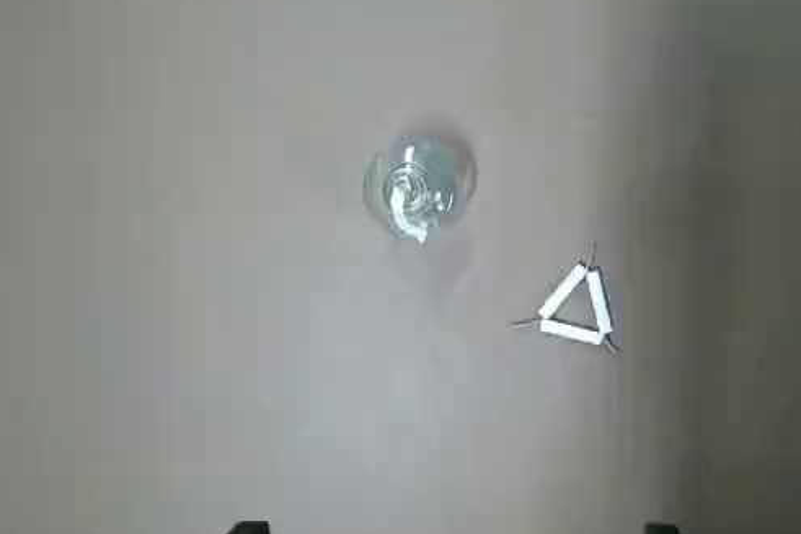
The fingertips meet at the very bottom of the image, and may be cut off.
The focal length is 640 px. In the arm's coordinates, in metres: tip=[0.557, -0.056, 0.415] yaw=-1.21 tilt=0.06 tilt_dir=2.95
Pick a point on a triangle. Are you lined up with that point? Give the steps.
Triangle: pixel (573, 330)
Going straight down, the gripper lands at: (508, 302)
Error right in the picture ≈ 0.058 m
Error up in the picture ≈ -0.025 m
Picture right, in the arm's axes = (cos(yaw), sin(yaw)) = (cos(-1.21), sin(-1.21)) = (0.353, -0.936)
Picture up, in the arm's axes = (-sin(yaw), cos(yaw)) = (0.936, 0.353)
Move = error right × picture right + error up × picture up = 0.058 × (0.353, -0.936) + (-0.025) × (0.936, 0.353) = (-0.003, -0.063) m
Goal = tip + move = (0.557, -0.056) + (-0.003, -0.063) = (0.554, -0.119) m
Distance to move = √((-0.003)² + (-0.063)²) = 0.063 m
Lined up (within 0.02 m)? 0.063 ≥ 0.02, so no
